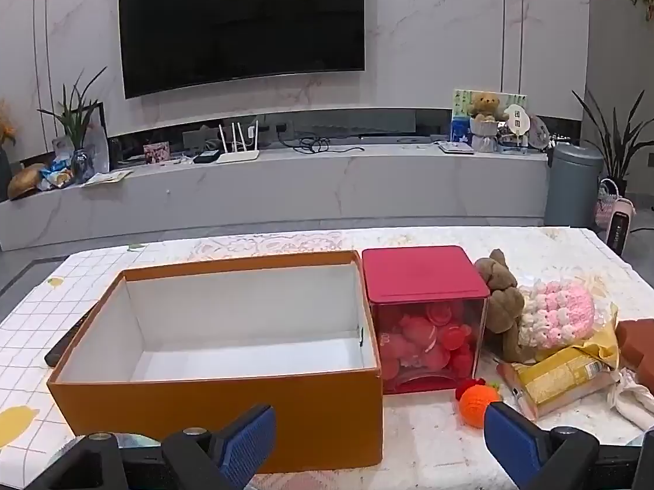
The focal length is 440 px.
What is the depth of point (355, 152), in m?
1.871
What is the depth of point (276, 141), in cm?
196.7
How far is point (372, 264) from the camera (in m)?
0.459
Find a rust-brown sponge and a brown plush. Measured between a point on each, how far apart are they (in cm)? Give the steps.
Rust-brown sponge: at (648, 349), depth ≈ 44.3 cm
Brown plush: at (506, 302), depth ≈ 43.3 cm
Offset in the image plane ≈ 19.6 cm
Depth offset = 44.3 − 43.3 = 1.0 cm
Total distance = √(offset in the image plane² + depth offset²) = √(19.6² + 1.0²) = 19.6 cm
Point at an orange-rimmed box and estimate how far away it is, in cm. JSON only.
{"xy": [185, 344], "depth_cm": 51.9}
